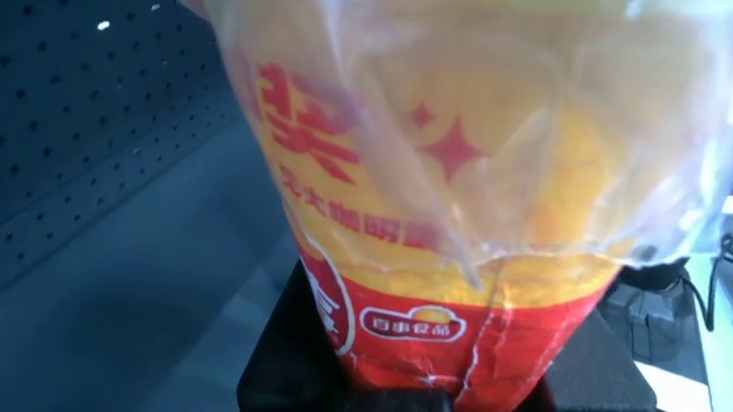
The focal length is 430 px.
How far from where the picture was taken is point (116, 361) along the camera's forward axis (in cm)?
29.8

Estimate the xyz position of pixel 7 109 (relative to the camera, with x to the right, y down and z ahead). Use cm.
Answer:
(-23.1, -6.2, 28.8)

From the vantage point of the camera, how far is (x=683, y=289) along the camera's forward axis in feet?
1.92

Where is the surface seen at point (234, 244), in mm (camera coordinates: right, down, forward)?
(-118, 35, 395)

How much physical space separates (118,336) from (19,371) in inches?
2.16

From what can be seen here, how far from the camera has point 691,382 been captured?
1.597 feet

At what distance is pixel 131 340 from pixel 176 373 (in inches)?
1.62

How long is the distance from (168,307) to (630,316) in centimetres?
53.8

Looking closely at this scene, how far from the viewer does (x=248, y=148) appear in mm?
486

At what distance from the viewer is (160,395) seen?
28.9 cm

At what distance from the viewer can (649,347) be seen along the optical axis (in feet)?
1.69

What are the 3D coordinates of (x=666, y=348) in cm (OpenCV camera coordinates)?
(37.1, 17.6, 51.6)

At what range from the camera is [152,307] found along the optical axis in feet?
1.09

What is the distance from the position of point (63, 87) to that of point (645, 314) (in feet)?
2.18

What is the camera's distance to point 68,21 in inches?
11.59

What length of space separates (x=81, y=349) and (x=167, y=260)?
89mm

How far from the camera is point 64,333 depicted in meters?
0.30

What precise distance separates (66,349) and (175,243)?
11.2 cm
